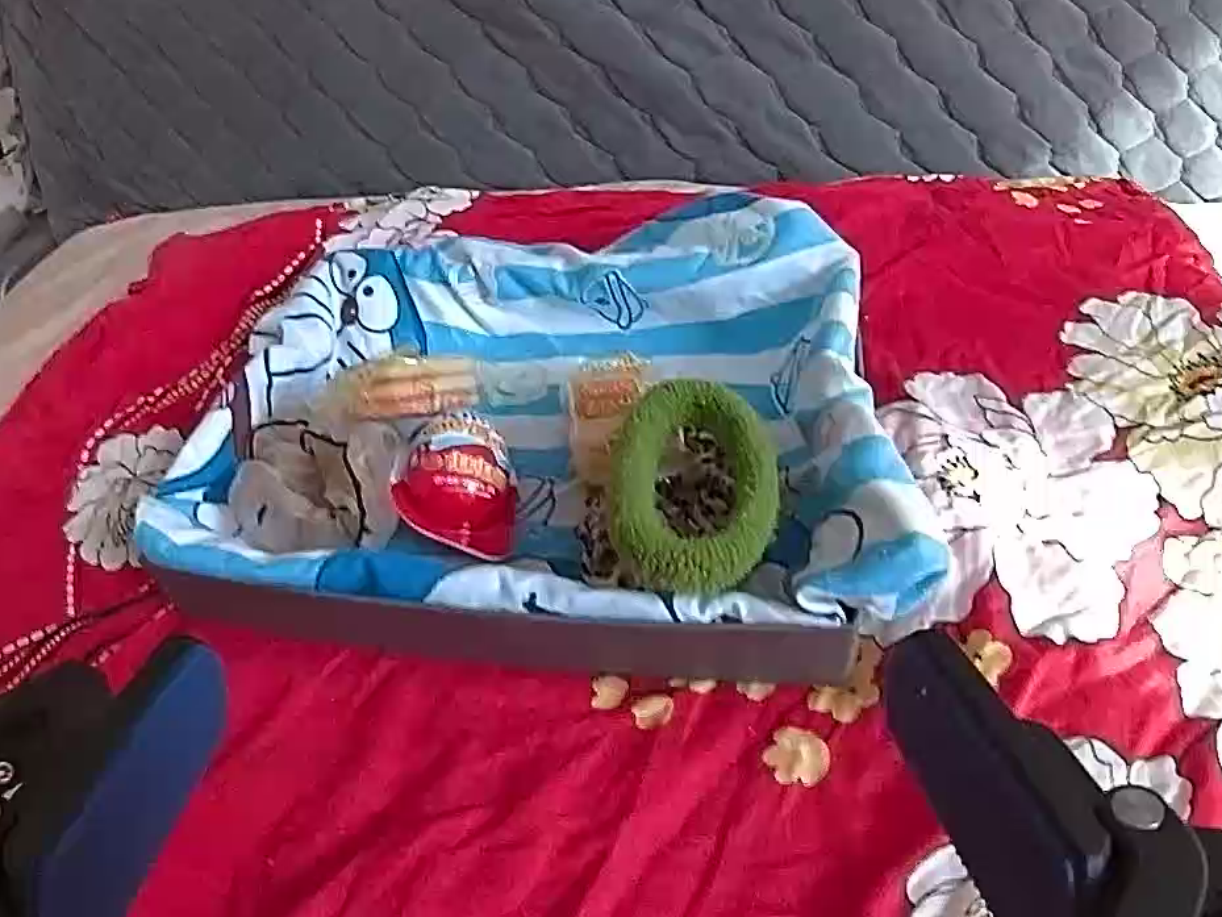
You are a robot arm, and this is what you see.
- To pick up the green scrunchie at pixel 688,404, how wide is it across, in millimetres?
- 58 millimetres
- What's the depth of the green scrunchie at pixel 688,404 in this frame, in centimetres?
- 30 centimetres
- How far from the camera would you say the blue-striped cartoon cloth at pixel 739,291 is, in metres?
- 0.40 metres
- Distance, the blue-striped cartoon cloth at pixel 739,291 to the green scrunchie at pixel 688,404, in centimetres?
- 12 centimetres
